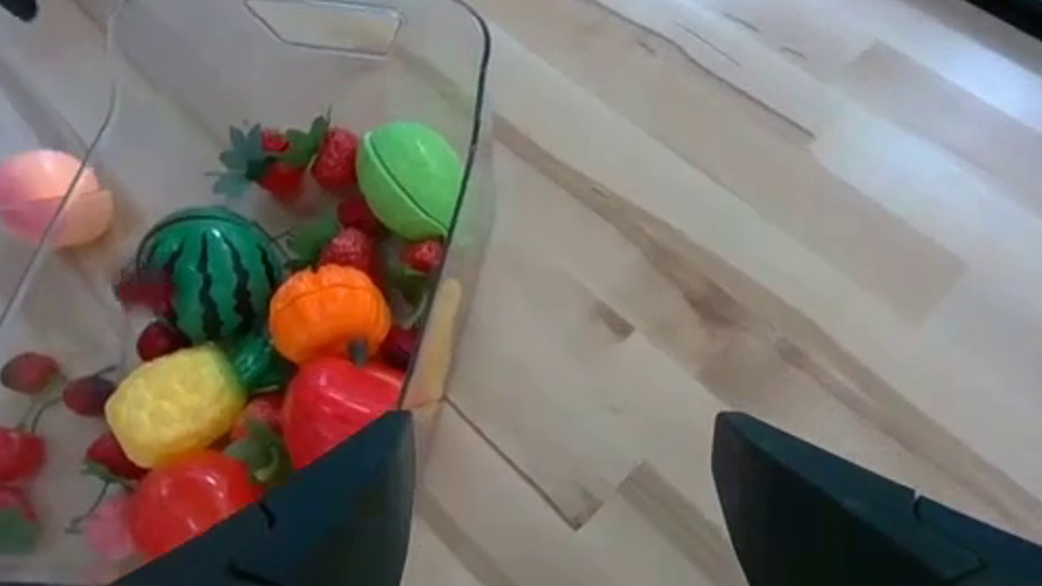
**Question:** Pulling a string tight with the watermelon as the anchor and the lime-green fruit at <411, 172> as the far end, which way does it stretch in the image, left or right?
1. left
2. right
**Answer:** 2

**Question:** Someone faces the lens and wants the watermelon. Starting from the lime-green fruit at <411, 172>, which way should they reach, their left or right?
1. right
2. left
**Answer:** 1

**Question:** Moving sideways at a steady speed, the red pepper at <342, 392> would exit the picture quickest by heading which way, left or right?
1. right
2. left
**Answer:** 2

